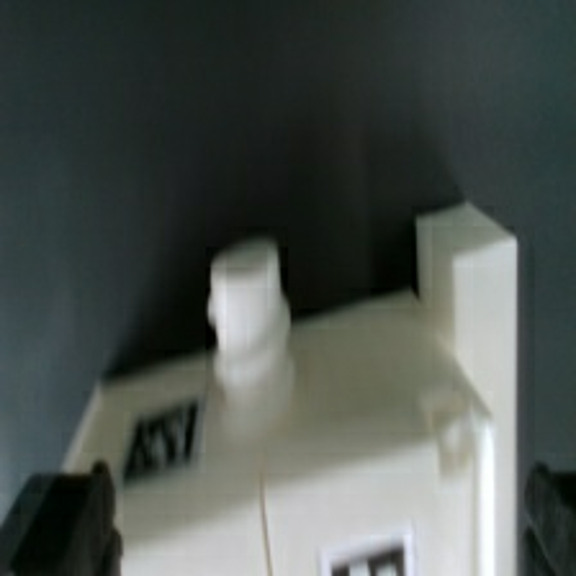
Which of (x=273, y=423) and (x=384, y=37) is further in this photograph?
(x=384, y=37)

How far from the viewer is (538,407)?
175 mm

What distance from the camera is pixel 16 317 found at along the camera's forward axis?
0.146 m

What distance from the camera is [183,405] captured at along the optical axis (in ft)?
0.439

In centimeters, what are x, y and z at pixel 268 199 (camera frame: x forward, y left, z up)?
(14.7, 0.8, 1.7)

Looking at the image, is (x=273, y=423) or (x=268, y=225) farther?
(x=268, y=225)

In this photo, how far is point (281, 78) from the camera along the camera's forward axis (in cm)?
14.0

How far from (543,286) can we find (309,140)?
10.2 centimetres

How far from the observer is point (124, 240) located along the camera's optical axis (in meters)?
0.145

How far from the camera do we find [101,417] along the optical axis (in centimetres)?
13.9

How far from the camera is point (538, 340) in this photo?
169 mm

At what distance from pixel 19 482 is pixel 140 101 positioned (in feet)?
0.318

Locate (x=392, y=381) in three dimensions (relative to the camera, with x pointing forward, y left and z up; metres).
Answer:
(0.122, -0.030, -0.017)

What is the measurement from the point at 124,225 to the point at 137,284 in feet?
0.042

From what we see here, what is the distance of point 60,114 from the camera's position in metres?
0.135

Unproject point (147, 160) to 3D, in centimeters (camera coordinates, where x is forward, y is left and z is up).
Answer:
(14.0, 5.0, 2.4)

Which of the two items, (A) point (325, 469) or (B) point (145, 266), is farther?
(B) point (145, 266)

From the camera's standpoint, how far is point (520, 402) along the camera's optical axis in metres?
0.173

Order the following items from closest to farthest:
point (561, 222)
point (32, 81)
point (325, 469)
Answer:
point (325, 469) < point (32, 81) < point (561, 222)

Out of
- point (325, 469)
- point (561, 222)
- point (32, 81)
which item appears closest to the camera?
point (325, 469)

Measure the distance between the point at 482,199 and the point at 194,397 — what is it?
114mm

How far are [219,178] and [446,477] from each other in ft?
0.297
